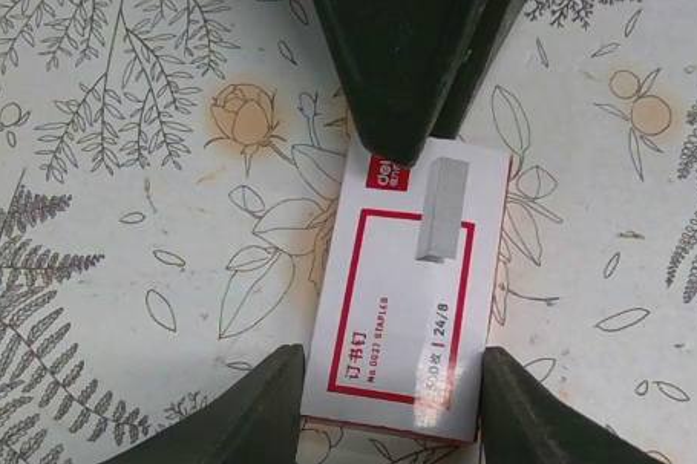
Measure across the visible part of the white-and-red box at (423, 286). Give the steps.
Actual span: about 3.8 cm
Opposite edges: (325, 272), (490, 296)
Span in pixels = sqrt((490 - 325)^2 + (296 - 272)^2) = 167 px
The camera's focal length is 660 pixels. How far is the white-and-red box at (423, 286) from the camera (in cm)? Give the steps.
Depth = focal length * actual span / span in pixels = 660 * 3.8 / 167 = 15.0 cm
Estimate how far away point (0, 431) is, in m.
0.153
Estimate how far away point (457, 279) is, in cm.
14.8
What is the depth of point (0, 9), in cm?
18.7
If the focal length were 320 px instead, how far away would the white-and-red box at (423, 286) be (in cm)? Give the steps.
Depth = focal length * actual span / span in pixels = 320 * 3.8 / 167 = 7.3 cm
